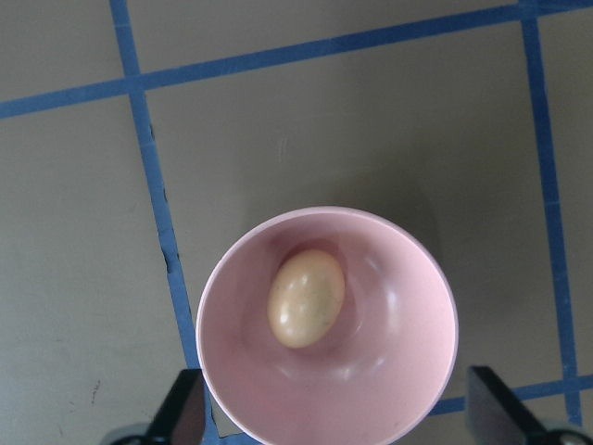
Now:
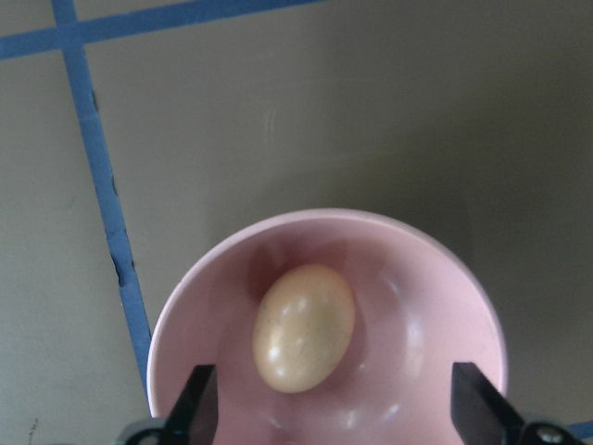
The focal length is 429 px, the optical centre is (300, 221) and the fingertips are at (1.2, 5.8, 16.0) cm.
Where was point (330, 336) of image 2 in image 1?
[326, 304]
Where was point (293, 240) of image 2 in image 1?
[298, 231]
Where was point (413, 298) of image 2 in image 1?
[391, 277]
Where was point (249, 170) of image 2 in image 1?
[267, 182]
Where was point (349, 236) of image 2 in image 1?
[341, 228]
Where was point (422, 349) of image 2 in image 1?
[398, 317]
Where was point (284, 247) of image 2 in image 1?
[292, 237]
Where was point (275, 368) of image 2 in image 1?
[284, 330]
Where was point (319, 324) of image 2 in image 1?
[317, 296]
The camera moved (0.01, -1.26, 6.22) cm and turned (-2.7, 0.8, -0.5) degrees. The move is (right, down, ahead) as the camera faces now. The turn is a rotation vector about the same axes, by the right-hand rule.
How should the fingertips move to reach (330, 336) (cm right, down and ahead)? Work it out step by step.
In image 1: (326, 304)
Lens distortion: small
Without the rotation = (326, 304) rotated by (2.7, -0.8, 0.5) degrees = (319, 283)
Disparity in y = 283 − 336 = -53 px
Pixels from centre = 283 − 221 = 62 px
Depth = (focal length × move down − pixels from centre × move ahead) / disparity = (429 × (-1.26) − 62 × 6.22) / (-53) = (-540.54 − 385.64) / (-53) = -926.18 / (-53) = 17.5 cm
Right of the camera = (x − centre x) × depth / focal length = (330 − 300) × 17.5 / 429 = 1.2 cm
Down from the camera = (y − centre y) × depth / focal length = (336 − 221) × 17.5 / 429 = 4.7 cm
Offset = (right, down, depth) − fingertips = (1.2, 4.7, 17.5) − (1.2, 5.8, 16.0) = (0.0, -1.1, 1.5) cm
Between the fingers? no
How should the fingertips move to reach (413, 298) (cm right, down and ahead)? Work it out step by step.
In image 1: (391, 277)
Lens distortion: small
Without the rotation = (391, 277) rotated by (2.7, -0.8, 0.5) degrees = (384, 257)
Disparity in y = 257 − 298 = -41 px
Pixels from centre = 257 − 221 = 36 px
Depth = (focal length × move down − pixels from centre × move ahead) / disparity = (429 × (-1.26) − 36 × 6.22) / (-41) = (-540.54 − 223.92) / (-41) = -764.46 / (-41) = 18.6 cm
Right of the camera = (x − centre x) × depth / focal length = (413 − 300) × 18.6 / 429 = 4.9 cm
Down from the camera = (y − centre y) × depth / focal length = (298 − 221) × 18.6 / 429 = 3.3 cm
Offset = (right, down, depth) − fingertips = (4.9, 3.3, 18.6) − (1.2, 5.8, 16.0) = (3.7, -2.5, 2.6) cm
Between the fingers? no
